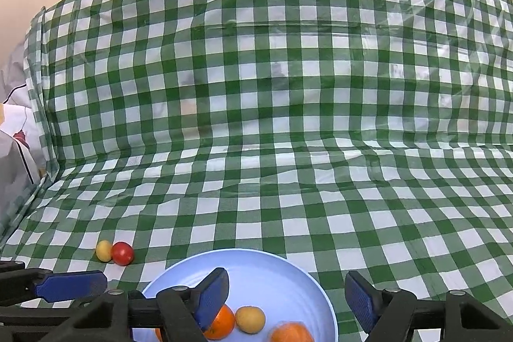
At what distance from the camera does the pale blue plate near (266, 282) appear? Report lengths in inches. It's about 12.1 inches away.
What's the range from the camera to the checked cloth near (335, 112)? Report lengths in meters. 0.570 meters.
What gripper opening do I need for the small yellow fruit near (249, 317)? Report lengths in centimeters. roughly 2.8 centimeters
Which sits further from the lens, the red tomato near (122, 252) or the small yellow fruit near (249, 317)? The red tomato is deeper.
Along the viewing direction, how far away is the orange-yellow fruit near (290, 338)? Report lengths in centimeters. 22.7 centimeters, roughly.
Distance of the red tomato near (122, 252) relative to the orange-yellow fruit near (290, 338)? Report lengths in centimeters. They're about 24.5 centimeters apart.
